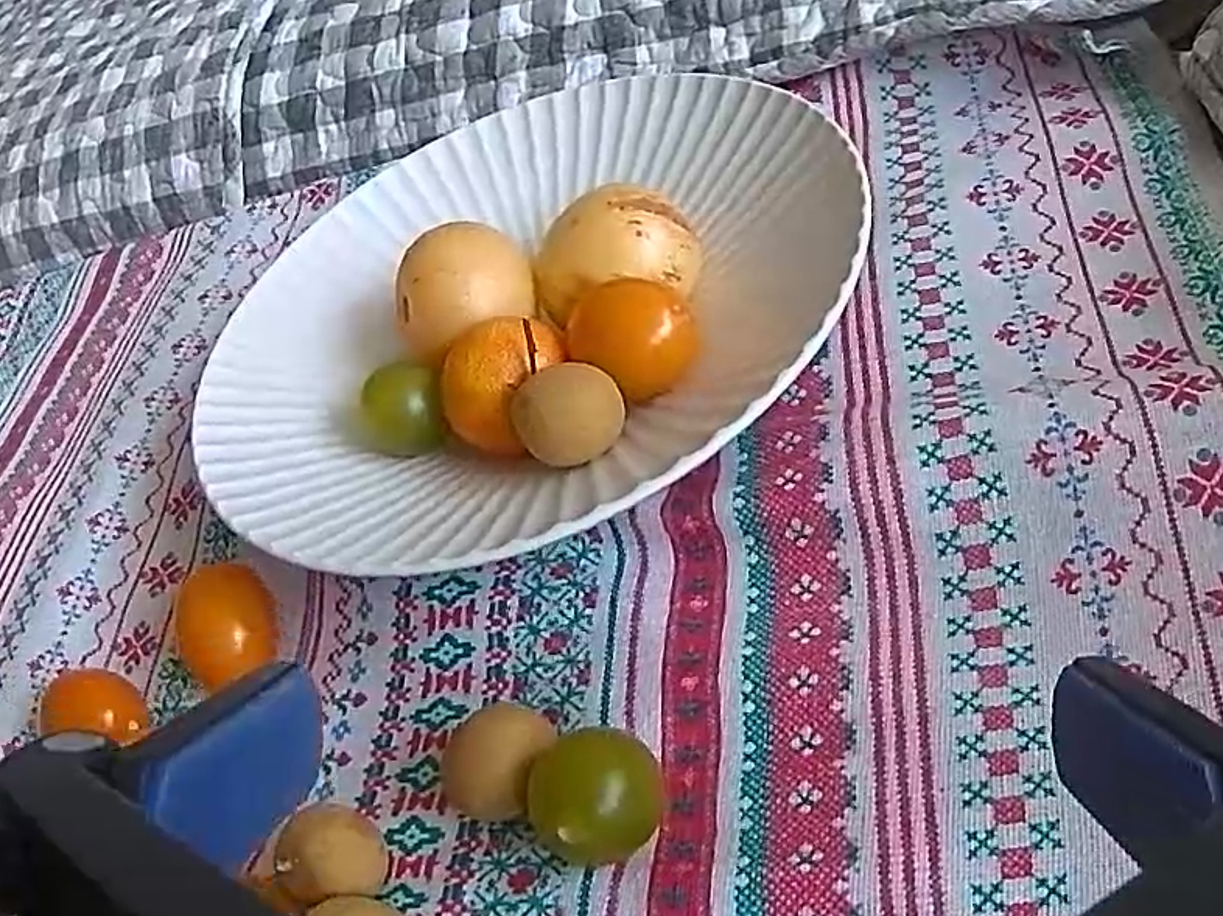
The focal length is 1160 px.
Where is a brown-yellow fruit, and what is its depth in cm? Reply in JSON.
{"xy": [483, 767], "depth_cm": 24.2}
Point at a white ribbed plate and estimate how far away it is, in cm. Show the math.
Pixel: (760, 170)
Edges: (203, 487), (858, 160)
Apparent size = √((858 - 203)² + (487 - 160)²) = 732 px
Physical size ≈ 20.6 cm
Distance from the camera = focal length · physical size / apparent size = 1160 · 20.6 / 732 = 32.6 cm
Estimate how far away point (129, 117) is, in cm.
50.7
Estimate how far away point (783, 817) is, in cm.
22.9
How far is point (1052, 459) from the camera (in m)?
0.262
